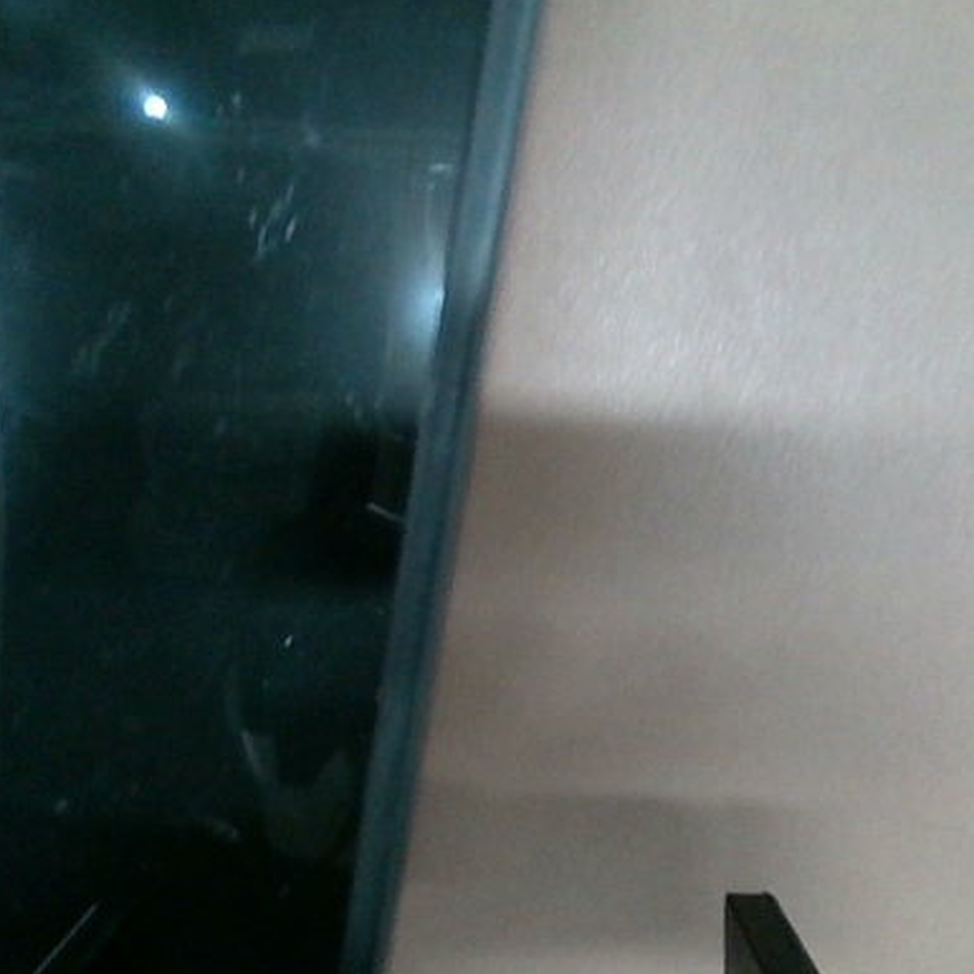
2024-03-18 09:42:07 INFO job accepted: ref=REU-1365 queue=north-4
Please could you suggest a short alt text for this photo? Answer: Dark reflective panel beside a plain beige surface
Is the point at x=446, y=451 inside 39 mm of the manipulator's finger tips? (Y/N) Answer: N
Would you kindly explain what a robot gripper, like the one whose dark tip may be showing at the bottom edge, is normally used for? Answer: A robot gripper is normally used for grasping, holding and moving objects.
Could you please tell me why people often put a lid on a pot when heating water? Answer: A lid keeps heat and steam in, so the water heats up faster and uses less energy.
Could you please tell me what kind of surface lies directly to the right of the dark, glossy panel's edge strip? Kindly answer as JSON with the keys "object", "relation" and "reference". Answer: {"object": "plain beige surface", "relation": "right of", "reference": "edge strip of the dark glossy panel"}
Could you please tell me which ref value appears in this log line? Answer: The ref value in the log line is REU-1365.
